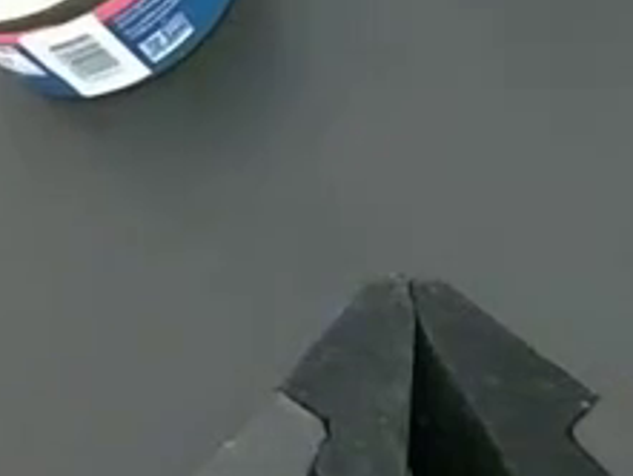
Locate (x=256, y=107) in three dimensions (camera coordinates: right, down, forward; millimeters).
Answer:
(-15, -32, 229)

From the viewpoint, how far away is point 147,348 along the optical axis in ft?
0.706

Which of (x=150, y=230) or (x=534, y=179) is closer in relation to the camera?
(x=534, y=179)

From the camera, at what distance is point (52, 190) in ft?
0.781

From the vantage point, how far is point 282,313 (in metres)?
0.208

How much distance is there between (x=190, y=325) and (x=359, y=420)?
0.481 feet

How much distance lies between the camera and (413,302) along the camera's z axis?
3.81 inches

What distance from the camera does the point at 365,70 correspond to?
22.4 cm

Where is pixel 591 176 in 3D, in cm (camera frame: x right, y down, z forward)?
(5.9, -1.3, 19.9)

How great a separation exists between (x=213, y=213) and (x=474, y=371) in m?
0.148

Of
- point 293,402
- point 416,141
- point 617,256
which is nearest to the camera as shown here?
point 293,402

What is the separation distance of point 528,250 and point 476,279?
12 mm

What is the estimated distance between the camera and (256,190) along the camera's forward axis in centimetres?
22.1

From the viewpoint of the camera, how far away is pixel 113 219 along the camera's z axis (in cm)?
23.0

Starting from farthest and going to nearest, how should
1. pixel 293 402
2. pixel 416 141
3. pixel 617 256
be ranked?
pixel 416 141 → pixel 617 256 → pixel 293 402

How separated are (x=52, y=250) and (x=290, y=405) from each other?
6.69 inches

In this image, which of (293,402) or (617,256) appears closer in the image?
(293,402)

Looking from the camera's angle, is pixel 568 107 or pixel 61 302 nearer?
pixel 568 107

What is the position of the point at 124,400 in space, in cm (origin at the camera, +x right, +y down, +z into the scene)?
(-4.3, 3.6, 21.2)

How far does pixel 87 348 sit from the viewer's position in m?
0.220

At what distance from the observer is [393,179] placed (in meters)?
0.212

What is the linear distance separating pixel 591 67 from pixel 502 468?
157 millimetres
